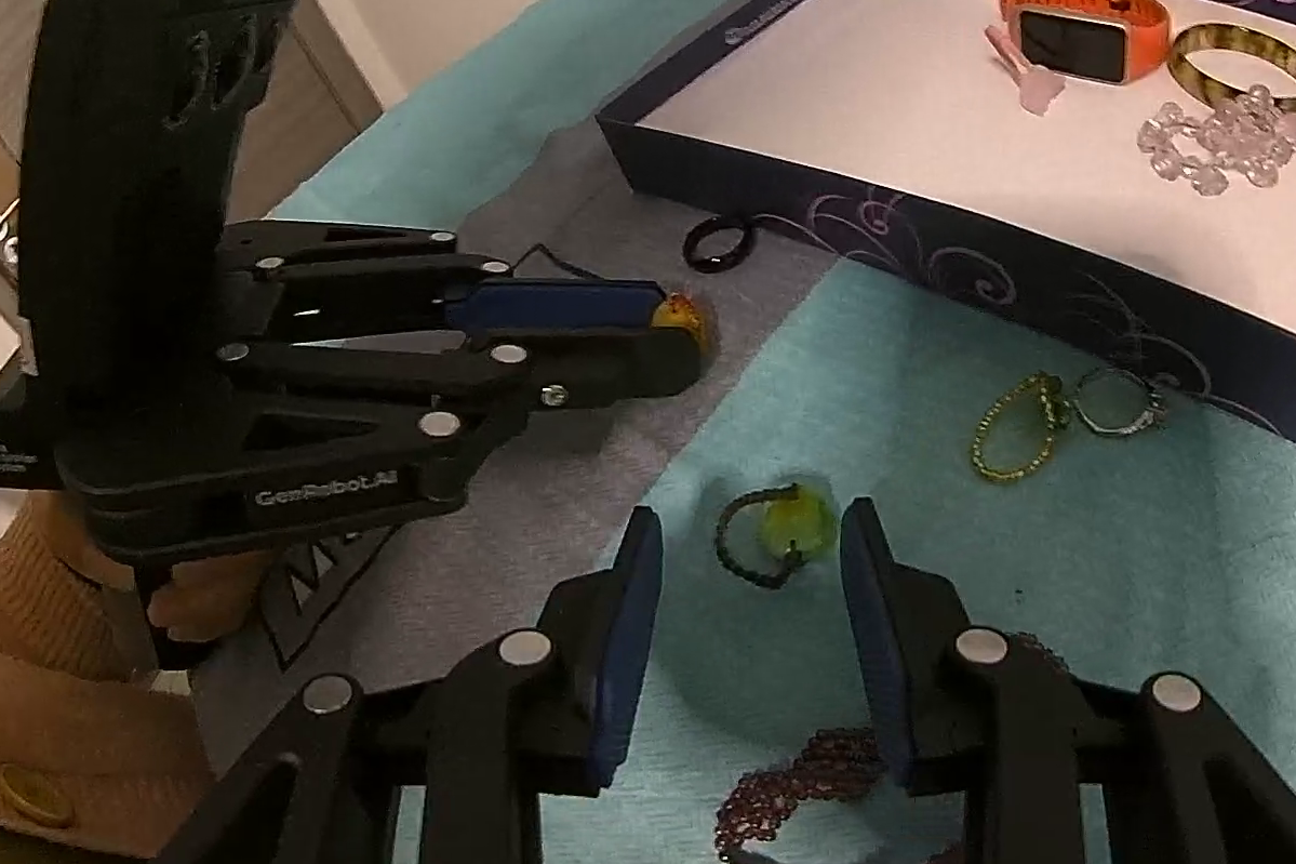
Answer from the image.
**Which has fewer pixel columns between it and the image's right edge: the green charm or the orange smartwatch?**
the orange smartwatch

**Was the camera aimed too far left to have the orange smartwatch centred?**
yes

